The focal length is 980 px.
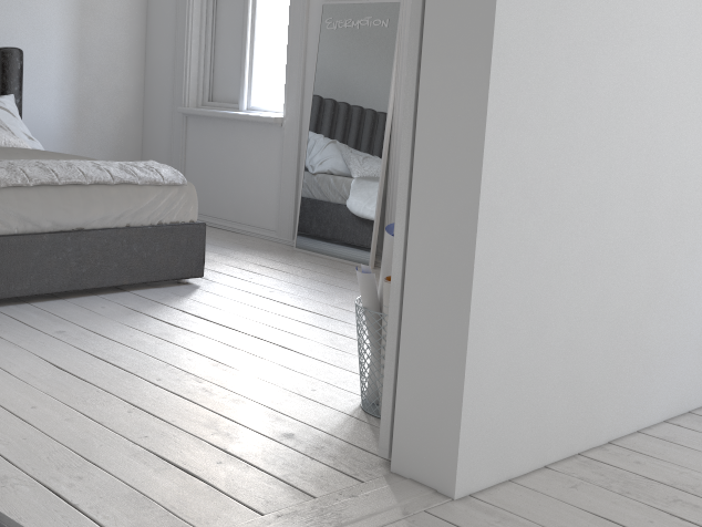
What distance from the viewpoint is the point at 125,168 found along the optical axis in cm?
466

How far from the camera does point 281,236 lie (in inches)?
253

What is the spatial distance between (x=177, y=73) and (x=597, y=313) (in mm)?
4860

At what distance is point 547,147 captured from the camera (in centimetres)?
262

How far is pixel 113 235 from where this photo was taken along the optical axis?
4.56 m

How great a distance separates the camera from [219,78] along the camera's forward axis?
7036 mm

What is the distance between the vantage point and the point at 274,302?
4697 millimetres

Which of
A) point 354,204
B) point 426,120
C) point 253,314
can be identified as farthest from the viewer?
point 354,204

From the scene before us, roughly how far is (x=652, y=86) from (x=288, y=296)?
2346 mm

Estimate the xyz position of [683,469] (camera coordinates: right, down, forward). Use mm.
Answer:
(962, 596, 2938)

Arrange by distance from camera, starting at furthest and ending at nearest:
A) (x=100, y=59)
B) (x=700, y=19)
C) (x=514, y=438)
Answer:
(x=100, y=59) → (x=700, y=19) → (x=514, y=438)

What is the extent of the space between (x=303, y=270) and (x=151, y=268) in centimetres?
106

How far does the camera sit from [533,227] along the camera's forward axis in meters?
2.64

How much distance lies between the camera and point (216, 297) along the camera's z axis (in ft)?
15.5

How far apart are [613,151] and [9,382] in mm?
2066

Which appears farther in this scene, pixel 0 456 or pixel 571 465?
pixel 571 465

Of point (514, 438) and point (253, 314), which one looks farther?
point (253, 314)

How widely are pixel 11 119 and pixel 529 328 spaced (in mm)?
4279

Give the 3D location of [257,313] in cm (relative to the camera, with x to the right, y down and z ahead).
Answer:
(-42, 23, 445)

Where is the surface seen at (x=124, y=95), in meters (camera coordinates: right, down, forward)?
(-1.72, -1.28, 7.35)

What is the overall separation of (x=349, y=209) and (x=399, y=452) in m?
3.24

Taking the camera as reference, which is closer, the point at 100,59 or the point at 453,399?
the point at 453,399

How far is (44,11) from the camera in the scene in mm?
6767
